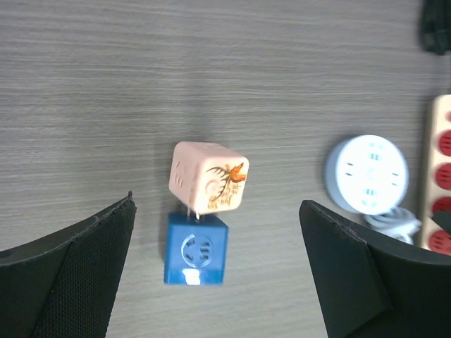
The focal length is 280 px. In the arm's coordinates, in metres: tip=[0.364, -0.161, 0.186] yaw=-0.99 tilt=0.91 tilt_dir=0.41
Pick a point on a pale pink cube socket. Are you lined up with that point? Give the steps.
Pale pink cube socket: at (208, 172)
Where the gripper would land, going straight down: (199, 193)
Offset right in the image ≈ 0.008 m
Offset up in the image ≈ 0.018 m
Image right, in the arm's axes = (cos(yaw), sin(yaw)) = (cos(-0.99), sin(-0.99)) = (0.549, -0.836)
Image up, in the arm's axes = (-sin(yaw), cos(yaw)) = (0.836, 0.549)
Move = offset right * image right + offset up * image up = 0.008 * (0.549, -0.836) + 0.018 * (0.836, 0.549) = (0.019, 0.003) m
New position = tip + move = (0.364, -0.161) + (0.019, 0.003) = (0.383, -0.158) m
Distance to move = sqrt(0.019^2 + 0.003^2) = 0.019 m
Lined up (within 0.02 m)? 0.019 < 0.02, so yes
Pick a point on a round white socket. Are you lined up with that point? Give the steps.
Round white socket: at (365, 172)
Where the gripper would land, going straight down: (199, 193)
Offset right in the image ≈ 0.214 m
Offset up in the image ≈ 0.018 m
Image right, in the arm's axes = (cos(yaw), sin(yaw)) = (cos(-0.99), sin(-0.99)) = (0.549, -0.836)
Image up, in the arm's axes = (-sin(yaw), cos(yaw)) = (0.836, 0.549)
Move = offset right * image right + offset up * image up = 0.214 * (0.549, -0.836) + 0.018 * (0.836, 0.549) = (0.133, -0.169) m
New position = tip + move = (0.364, -0.161) + (0.133, -0.169) = (0.497, -0.330) m
Distance to move = sqrt(0.133^2 + (-0.169)^2) = 0.215 m
Lined up (within 0.02 m)? 0.215 >= 0.02, so no
